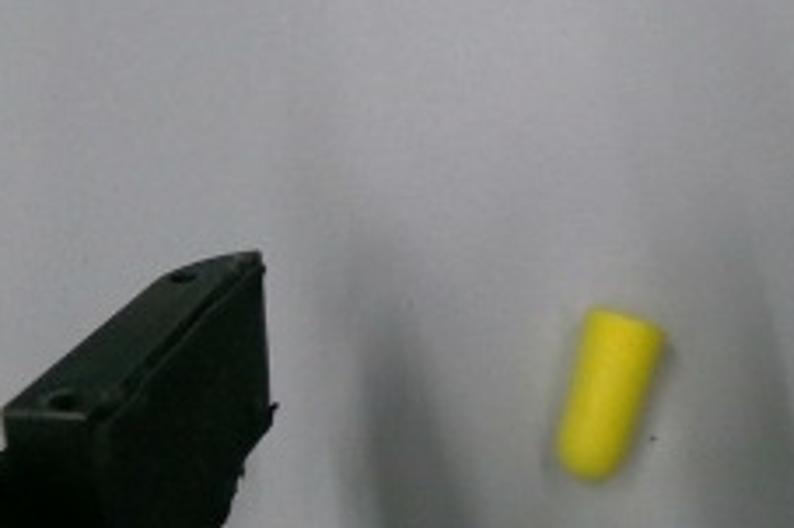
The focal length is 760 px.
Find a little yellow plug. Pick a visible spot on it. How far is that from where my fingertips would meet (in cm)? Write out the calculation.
Where the fingertips would meet: at (555, 278), depth ≈ 11.2 cm
Little yellow plug: at (610, 393), depth ≈ 10.9 cm
Ahead = object depth - fingertip depth = 10.9 - 11.2 = -0.3 cm
Right of the fingertips ≈ 0.8 cm
Down from the fingertips ≈ 1.6 cm
Total distance = √(ahead² + right² + down²) = √((-0.3)² + 0.8² + 1.6²) = 1.8 cm
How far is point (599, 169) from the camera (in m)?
0.128
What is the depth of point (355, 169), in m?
0.129
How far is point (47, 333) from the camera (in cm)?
12.5
